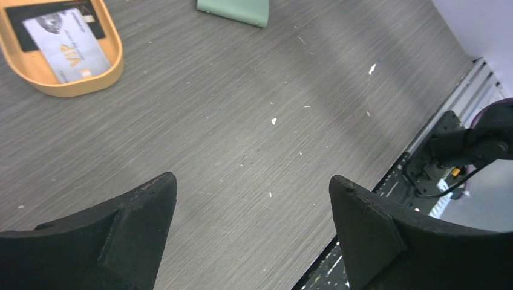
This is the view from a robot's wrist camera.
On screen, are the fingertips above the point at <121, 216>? Yes.
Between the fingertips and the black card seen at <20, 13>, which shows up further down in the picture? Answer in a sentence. The fingertips are further down in the picture.
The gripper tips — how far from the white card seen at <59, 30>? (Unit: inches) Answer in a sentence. Right now, the white card seen at <59, 30> is 11.8 in from the gripper tips.
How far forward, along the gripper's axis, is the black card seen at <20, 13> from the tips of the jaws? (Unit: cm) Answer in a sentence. The black card seen at <20, 13> lies ahead of the gripper tips, along the gripper axis, by 21.1 cm.
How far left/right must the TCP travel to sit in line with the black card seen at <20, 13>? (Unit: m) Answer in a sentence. Lining my fingers up with the black card seen at <20, 13> takes a sideways move of 0.255 m left.
